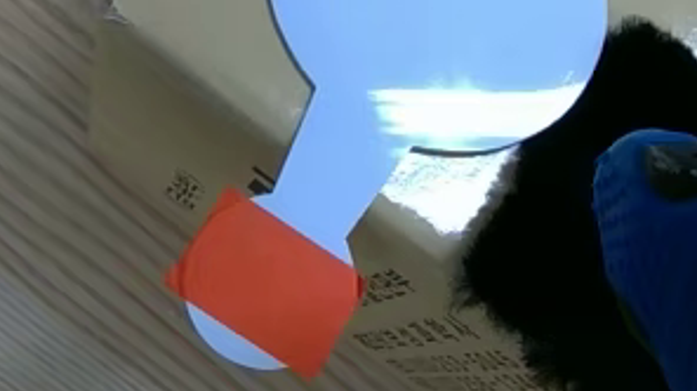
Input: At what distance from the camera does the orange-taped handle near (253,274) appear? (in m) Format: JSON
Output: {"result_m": 0.158}
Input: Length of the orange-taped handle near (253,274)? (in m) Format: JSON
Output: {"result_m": 0.030}
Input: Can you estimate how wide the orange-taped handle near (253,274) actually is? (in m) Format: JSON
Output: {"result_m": 0.020}
